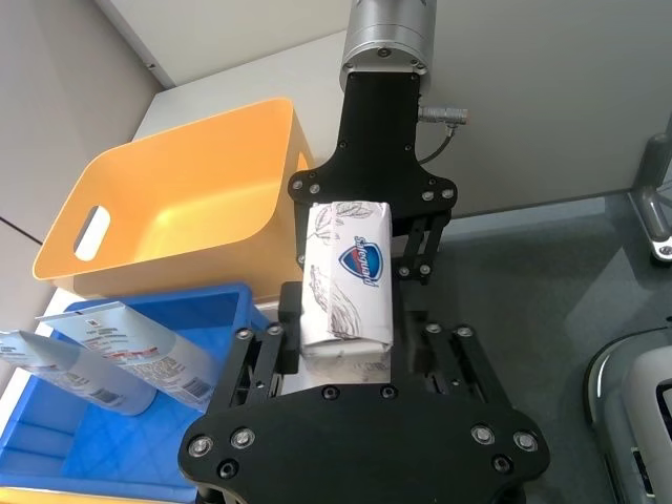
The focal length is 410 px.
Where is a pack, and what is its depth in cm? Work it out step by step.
Location: (349, 275)
Edges: (346, 202), (346, 374)
Size in the image = 374 - 202 = 172 px
Actual size: about 6.6 cm
Depth = focal length * actual size / size in the image = 410 * 6.6 / 172 = 15.7 cm
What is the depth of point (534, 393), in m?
1.10
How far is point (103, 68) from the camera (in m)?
0.84
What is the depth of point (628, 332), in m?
1.11
